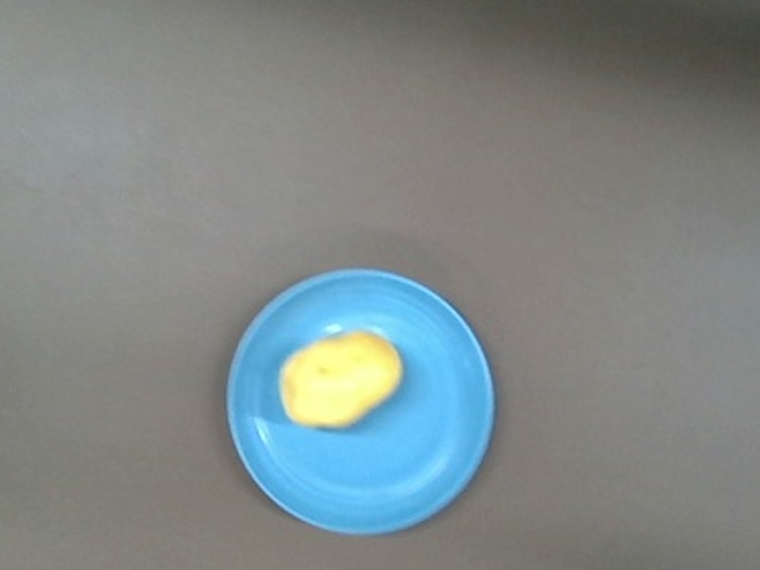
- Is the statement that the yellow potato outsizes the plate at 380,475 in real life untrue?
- yes
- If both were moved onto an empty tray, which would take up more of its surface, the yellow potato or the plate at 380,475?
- the plate
